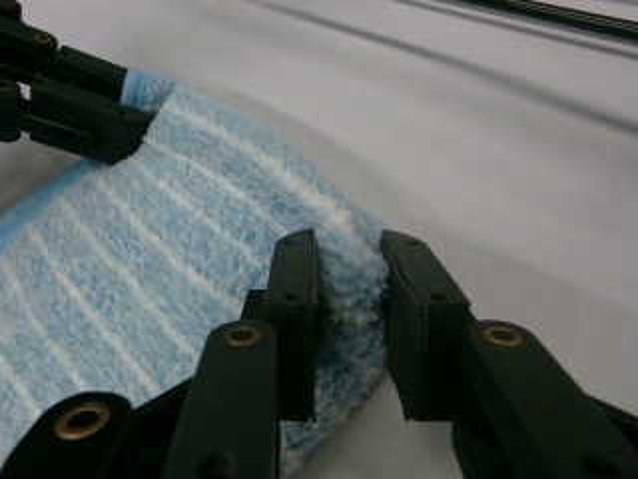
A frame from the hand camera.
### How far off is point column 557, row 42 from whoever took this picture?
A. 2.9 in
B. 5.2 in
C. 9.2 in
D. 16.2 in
B

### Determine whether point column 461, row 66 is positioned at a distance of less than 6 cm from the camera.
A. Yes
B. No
B

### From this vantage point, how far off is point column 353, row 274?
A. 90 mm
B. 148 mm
A

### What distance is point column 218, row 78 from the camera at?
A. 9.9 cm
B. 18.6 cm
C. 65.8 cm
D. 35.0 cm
B

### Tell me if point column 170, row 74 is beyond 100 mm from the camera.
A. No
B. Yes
B

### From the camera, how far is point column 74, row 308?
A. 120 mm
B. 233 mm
A

